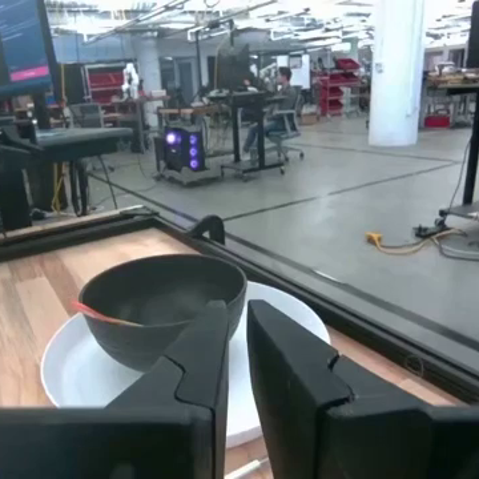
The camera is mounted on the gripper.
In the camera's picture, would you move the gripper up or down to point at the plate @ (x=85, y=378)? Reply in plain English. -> I'd say down.
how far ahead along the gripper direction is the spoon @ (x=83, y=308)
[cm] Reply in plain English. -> 22.2 centimetres in the pointing direction.
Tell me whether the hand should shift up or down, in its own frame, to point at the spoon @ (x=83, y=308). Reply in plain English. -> The gripper should go down.
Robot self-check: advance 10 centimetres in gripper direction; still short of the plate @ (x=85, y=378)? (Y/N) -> Y.
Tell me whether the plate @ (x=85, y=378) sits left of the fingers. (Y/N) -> Y.
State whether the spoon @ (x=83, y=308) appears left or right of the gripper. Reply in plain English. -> Left, no doubt.
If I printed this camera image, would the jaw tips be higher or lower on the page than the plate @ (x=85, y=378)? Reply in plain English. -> The jaw tips are higher in the camera image.
